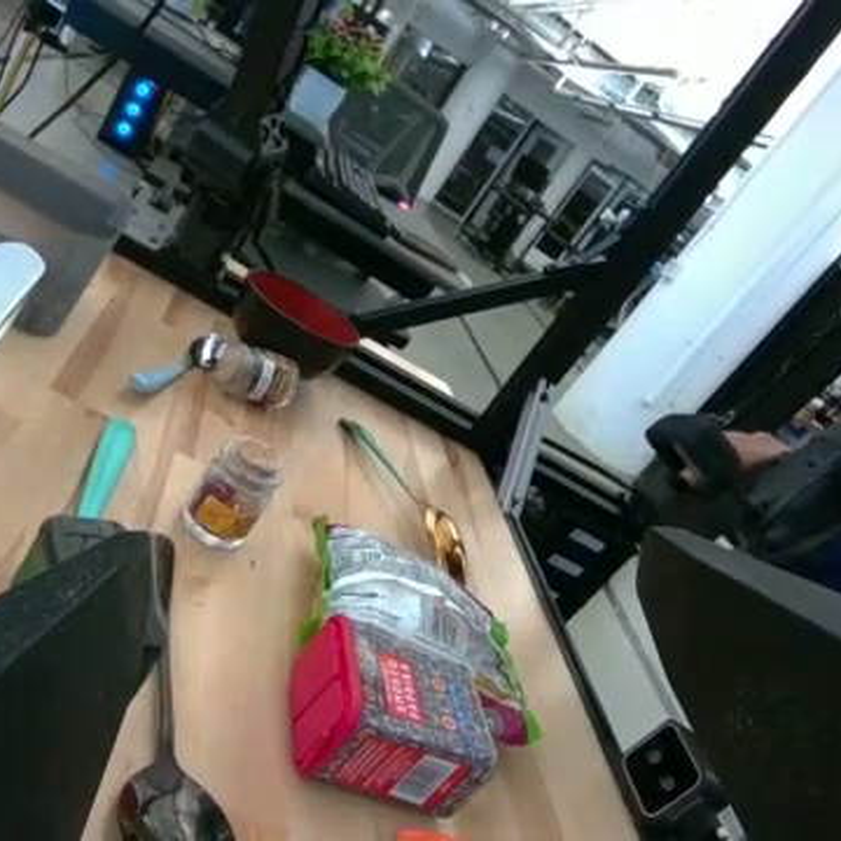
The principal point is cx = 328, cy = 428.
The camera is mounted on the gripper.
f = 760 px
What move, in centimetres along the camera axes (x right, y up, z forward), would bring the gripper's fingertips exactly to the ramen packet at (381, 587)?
[1.9, -6.8, 30.2]
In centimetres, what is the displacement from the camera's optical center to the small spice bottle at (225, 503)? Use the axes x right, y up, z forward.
[-5.8, -4.2, 42.2]
